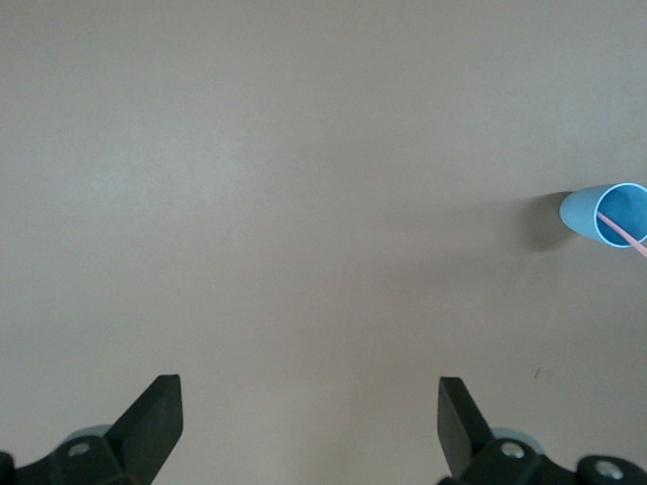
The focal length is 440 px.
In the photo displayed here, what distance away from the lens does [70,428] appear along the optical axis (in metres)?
0.672

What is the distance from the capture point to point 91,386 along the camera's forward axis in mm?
661

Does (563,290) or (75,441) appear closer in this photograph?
(75,441)

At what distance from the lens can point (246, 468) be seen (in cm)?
67.9

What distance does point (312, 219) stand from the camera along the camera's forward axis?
0.617 meters

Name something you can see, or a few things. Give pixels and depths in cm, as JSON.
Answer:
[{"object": "blue cup", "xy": [617, 214], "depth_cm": 56.5}]

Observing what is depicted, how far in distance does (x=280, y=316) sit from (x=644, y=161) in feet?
1.858

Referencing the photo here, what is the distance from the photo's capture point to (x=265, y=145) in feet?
1.977

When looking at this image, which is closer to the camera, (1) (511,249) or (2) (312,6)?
(2) (312,6)

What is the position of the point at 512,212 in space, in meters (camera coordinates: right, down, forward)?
(0.271, -0.043, 0.612)

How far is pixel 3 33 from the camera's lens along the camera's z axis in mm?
587

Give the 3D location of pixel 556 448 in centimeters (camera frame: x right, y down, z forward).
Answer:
(36.5, 32.3, 66.7)

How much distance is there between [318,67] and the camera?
1.925ft

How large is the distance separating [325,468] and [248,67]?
604 mm

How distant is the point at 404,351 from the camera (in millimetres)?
646

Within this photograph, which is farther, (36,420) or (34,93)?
(36,420)

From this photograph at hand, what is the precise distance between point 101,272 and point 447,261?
0.498m

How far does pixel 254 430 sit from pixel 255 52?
551 mm
